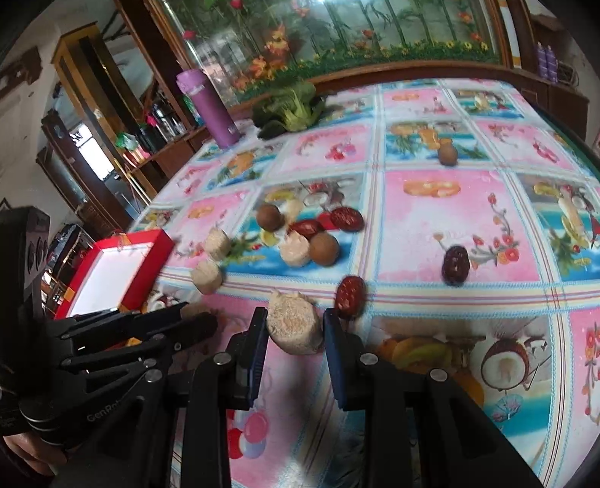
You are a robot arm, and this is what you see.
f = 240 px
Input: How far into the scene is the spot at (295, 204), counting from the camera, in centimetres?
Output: 23.5 cm
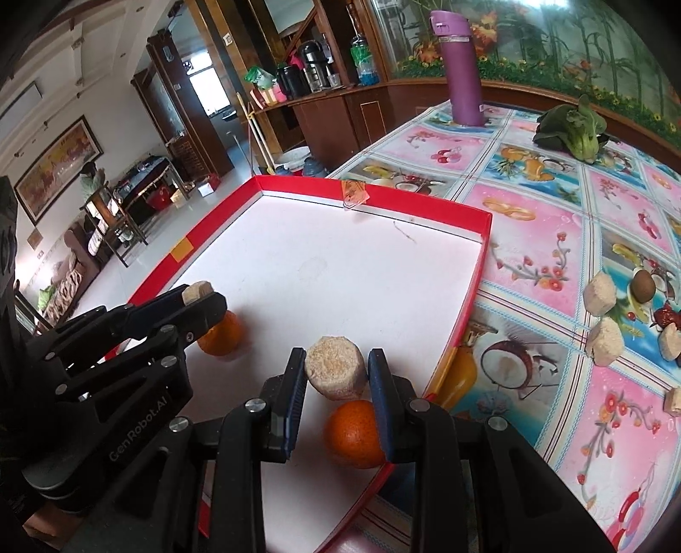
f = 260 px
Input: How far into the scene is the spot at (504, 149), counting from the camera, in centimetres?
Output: 27.4 cm
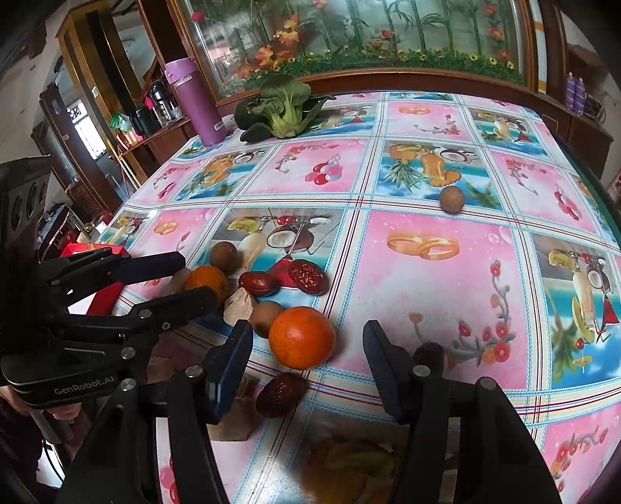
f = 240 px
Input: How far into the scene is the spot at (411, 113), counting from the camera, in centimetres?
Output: 30.7 cm
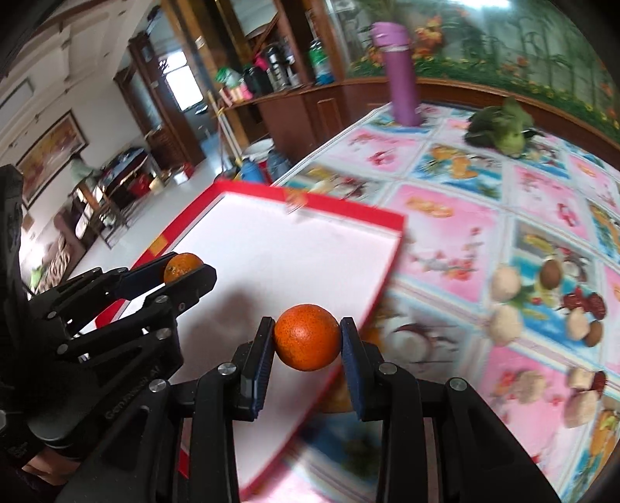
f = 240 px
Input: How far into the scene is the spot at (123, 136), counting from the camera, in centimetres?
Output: 302.6 cm
